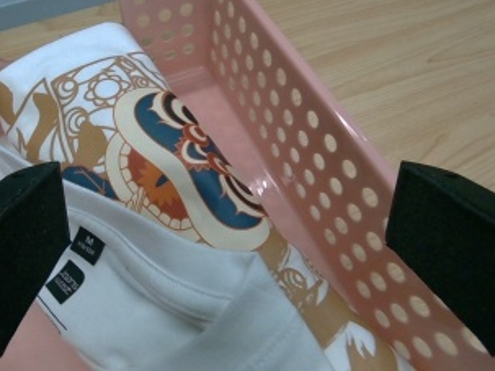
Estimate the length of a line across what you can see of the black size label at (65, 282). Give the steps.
True size ≈ 1.6 cm
Edge pixels: (54, 296), (77, 269)
Apparent size = √((77 - 54)² + (296 - 269)²) = 35 px
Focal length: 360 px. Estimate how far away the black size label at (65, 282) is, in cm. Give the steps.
Distance = focal length · true size / apparent size = 360 · 1.6 / 35 = 16.5 cm
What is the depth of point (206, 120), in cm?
25.4
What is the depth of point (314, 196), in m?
0.191
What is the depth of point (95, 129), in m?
0.175
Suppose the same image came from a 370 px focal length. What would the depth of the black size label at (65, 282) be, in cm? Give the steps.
Distance = focal length · true size / apparent size = 370 · 1.6 / 35 = 16.9 cm
